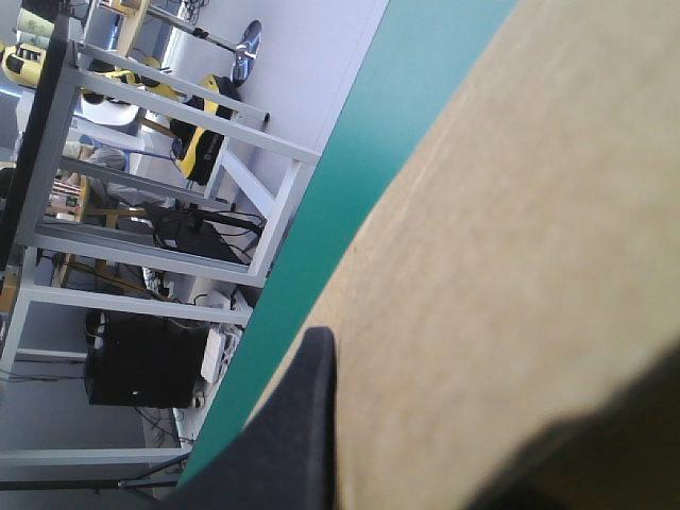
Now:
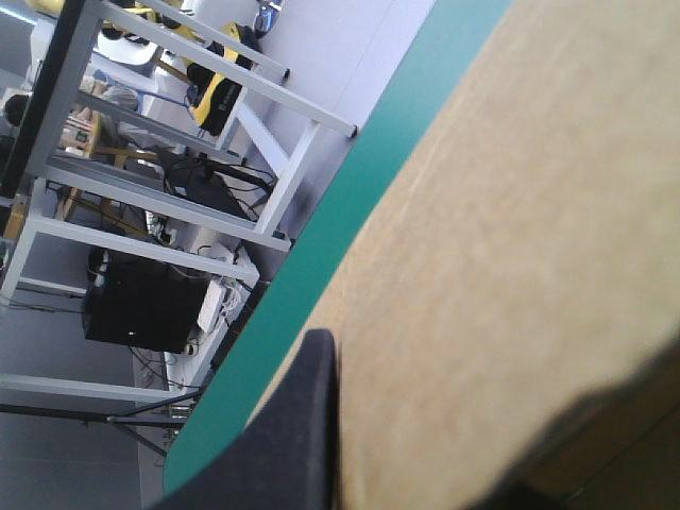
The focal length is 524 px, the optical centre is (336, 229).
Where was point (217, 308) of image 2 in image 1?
[219, 357]
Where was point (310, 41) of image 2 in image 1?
[286, 85]
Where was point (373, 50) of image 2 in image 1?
[346, 86]
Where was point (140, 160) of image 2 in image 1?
[133, 218]
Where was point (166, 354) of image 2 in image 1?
[174, 410]
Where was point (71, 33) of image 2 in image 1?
[50, 101]
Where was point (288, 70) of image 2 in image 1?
[267, 114]
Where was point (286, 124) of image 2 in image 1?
[269, 167]
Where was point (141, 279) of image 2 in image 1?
[140, 337]
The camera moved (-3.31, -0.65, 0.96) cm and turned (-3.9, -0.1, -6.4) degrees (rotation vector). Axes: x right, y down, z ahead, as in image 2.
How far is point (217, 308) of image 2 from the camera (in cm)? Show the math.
Match in image 1: (219, 357)
Lens distortion: small
With the camera's turn undone = (219, 357) rotated by (3.9, 0.1, 6.4) degrees = (210, 306)
Parallax in x = 210 − 217 = -7 px, too small to triangulate
Estimated depth ≈ 225.8 cm
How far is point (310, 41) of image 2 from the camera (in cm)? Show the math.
Match in image 1: (286, 85)
Lens distortion: small
With the camera's turn undone = (286, 85) rotated by (3.9, 0.1, 6.4) degrees = (305, 41)
Parallax in x = 305 − 310 = -5 px, too small to triangulate
Estimated depth ≈ 270.3 cm
